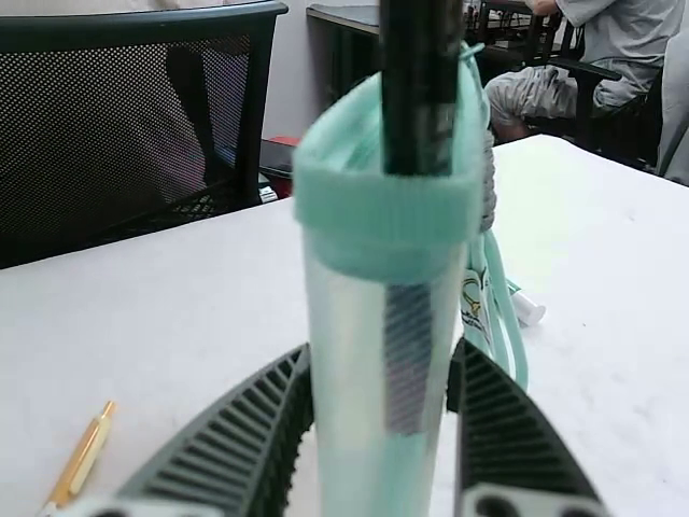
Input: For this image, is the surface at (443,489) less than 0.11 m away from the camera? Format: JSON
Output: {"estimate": false}
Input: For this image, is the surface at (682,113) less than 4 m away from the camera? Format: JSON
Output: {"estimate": true}
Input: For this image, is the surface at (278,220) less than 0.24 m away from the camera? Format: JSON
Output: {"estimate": false}
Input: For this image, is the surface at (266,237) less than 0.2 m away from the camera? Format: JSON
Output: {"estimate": false}
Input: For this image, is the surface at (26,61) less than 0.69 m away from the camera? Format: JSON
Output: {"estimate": true}
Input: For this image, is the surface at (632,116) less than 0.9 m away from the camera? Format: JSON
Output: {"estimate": false}
